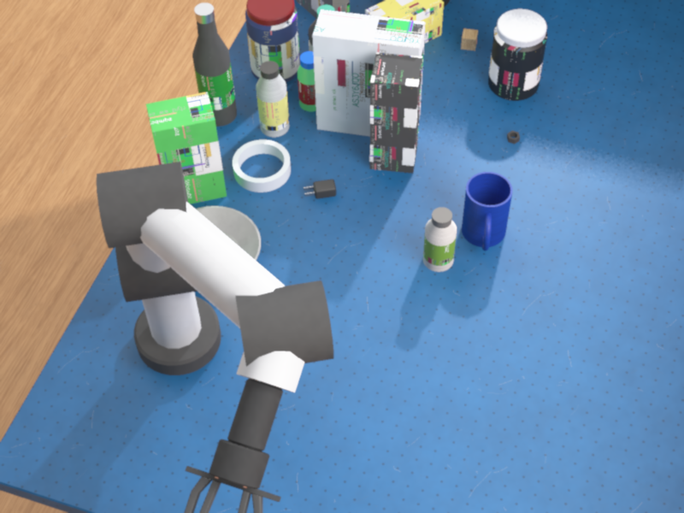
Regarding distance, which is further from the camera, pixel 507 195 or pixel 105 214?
pixel 507 195

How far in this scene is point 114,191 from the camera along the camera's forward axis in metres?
1.316

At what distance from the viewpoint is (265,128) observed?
185.5cm

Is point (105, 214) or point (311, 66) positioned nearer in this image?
point (105, 214)

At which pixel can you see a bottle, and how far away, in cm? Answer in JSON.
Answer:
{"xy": [307, 82], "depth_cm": 184.6}

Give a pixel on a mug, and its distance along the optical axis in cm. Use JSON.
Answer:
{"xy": [483, 218], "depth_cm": 166.1}

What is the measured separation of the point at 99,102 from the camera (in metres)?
3.027

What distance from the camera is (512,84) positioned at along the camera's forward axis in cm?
186.9

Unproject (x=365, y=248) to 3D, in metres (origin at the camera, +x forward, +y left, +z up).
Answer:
(1.719, -0.037, 0.013)

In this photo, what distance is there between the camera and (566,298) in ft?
5.430

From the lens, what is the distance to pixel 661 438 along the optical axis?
1513mm

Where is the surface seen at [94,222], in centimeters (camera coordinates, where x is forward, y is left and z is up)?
(277.0, 62.2, 8.5)

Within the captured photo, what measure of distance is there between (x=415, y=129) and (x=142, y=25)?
1.704 m

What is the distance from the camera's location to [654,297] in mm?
1653

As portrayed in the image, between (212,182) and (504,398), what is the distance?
0.574 meters

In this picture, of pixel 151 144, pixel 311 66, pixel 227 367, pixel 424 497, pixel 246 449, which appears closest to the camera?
pixel 246 449

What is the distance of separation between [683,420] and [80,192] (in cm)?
177.7

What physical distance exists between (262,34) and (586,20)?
61.4cm

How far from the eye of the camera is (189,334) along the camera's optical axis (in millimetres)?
1560
